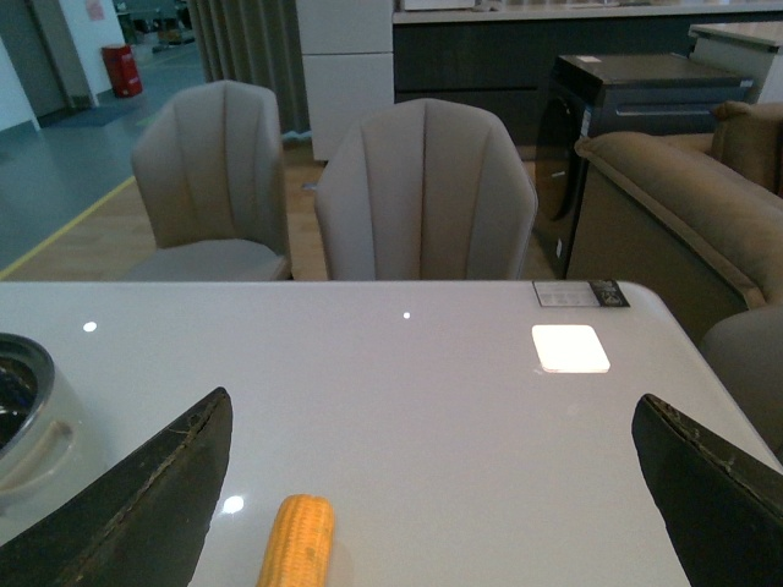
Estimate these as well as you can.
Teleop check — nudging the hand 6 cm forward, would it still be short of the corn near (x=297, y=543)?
yes
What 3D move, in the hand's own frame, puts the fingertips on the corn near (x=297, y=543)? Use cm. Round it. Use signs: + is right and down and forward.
[-8, 28, 15]
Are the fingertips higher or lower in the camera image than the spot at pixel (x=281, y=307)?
lower
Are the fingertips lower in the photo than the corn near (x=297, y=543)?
no
